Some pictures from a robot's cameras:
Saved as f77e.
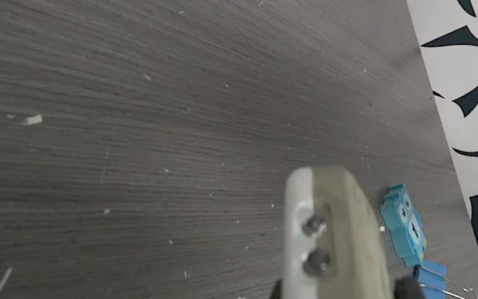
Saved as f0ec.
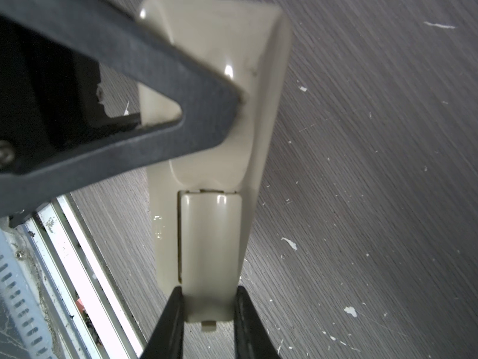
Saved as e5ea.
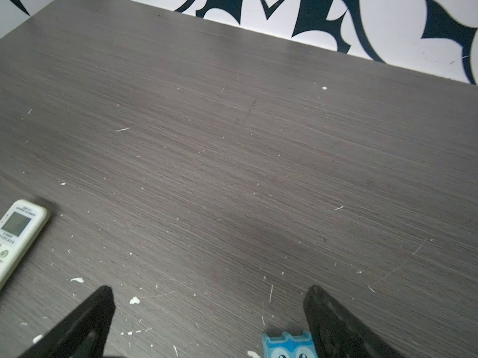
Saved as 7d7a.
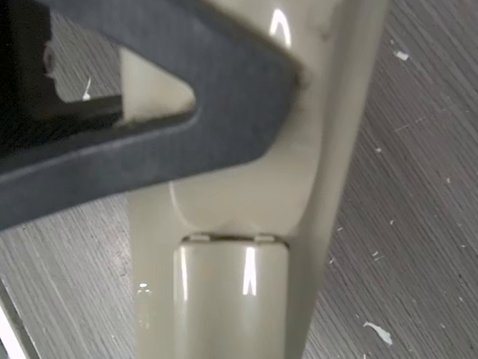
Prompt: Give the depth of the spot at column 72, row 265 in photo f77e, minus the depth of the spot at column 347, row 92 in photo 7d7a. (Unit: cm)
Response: 11.5 centimeters

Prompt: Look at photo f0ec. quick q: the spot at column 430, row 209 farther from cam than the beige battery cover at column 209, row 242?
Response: yes

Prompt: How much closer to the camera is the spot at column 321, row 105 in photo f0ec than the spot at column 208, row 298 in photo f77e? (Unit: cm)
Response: 3.7 centimeters

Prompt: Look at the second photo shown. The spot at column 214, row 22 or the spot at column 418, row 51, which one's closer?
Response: the spot at column 214, row 22

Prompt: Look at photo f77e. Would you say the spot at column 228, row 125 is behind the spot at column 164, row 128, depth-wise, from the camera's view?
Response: yes

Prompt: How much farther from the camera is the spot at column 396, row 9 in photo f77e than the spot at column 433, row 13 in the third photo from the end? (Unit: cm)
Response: 50.9 centimeters

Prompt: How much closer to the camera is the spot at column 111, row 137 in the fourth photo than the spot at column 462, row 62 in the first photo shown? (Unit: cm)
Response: 68.5 centimeters

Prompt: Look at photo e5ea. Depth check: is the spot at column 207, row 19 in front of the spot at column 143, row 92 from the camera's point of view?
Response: no

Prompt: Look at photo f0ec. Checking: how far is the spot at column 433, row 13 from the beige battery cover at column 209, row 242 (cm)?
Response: 26.0 centimeters

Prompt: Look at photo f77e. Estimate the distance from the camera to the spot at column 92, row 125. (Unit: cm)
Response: 21.2 centimeters

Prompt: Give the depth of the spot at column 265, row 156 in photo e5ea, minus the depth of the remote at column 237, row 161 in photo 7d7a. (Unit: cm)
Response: 24.3 centimeters

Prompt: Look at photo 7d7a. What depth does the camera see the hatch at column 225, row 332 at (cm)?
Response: 7.9 centimeters

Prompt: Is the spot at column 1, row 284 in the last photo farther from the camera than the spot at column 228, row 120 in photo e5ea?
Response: no

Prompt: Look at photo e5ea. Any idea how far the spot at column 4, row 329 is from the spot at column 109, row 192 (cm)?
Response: 17.6 centimeters

